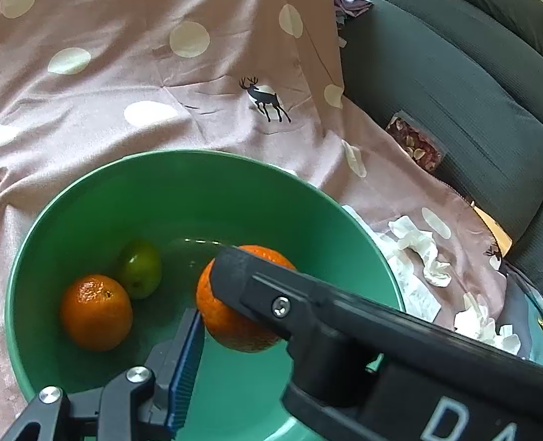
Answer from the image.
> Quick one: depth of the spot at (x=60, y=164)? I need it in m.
Maybe 0.229 m.
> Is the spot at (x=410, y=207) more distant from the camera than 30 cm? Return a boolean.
true
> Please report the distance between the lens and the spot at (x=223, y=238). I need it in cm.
22.9 cm, roughly.
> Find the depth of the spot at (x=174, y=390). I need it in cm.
I'd say 6.8 cm.
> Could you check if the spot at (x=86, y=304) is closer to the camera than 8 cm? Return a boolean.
false
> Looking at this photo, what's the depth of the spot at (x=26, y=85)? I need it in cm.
The camera is 27.6 cm from the spot at (x=26, y=85).
